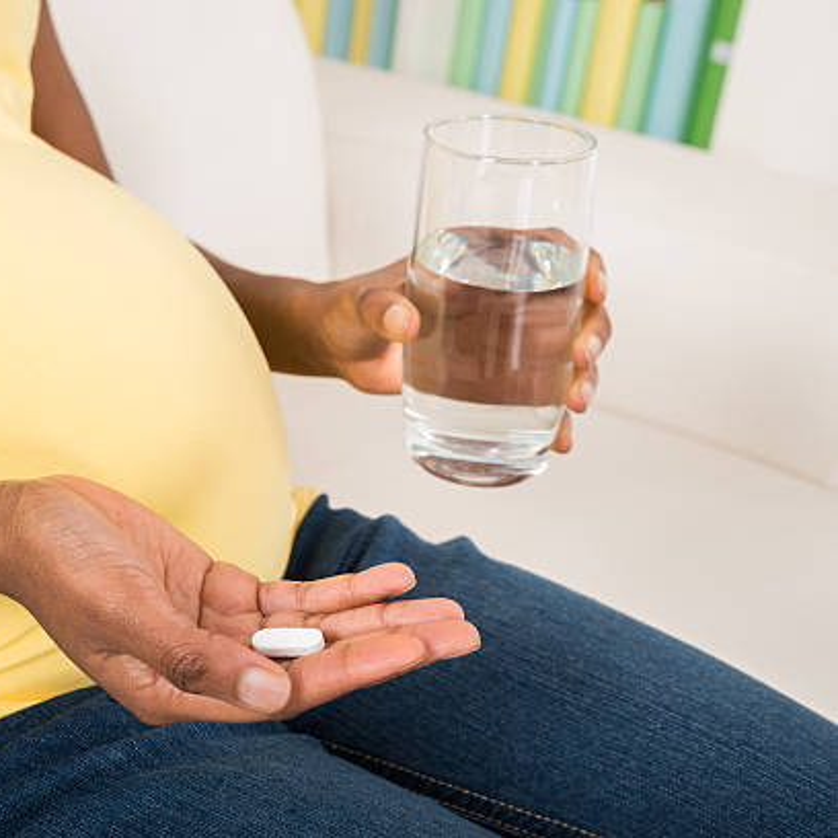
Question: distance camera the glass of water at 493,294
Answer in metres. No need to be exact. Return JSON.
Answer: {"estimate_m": 0.72}

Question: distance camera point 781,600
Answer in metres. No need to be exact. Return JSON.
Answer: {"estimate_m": 0.95}

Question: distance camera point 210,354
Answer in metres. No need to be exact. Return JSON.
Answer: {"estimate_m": 0.76}

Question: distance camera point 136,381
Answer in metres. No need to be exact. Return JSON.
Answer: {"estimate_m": 0.73}

